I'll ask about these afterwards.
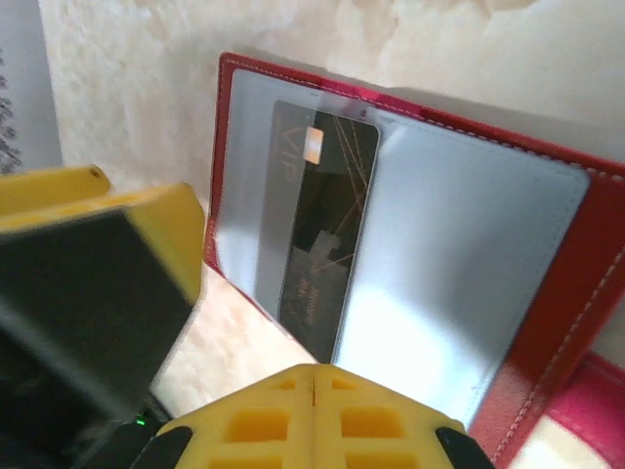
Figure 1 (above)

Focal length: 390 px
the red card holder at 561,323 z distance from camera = 3.5 inches
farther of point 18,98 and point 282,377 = point 18,98
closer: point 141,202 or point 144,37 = point 141,202
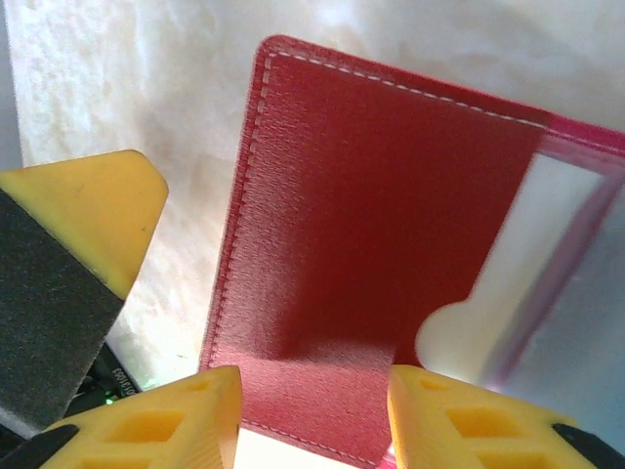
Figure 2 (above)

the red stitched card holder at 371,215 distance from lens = 3.3 inches
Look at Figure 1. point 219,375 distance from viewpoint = 9.5 inches
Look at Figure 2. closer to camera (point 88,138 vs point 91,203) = point 91,203
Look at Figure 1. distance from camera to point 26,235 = 3.2 inches
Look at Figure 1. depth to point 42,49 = 18.3 inches
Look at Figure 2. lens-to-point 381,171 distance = 3.2 inches
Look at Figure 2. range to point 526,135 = 2.9 inches
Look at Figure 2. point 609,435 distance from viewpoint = 3.4 inches
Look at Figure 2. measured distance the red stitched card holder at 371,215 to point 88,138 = 9.8 inches
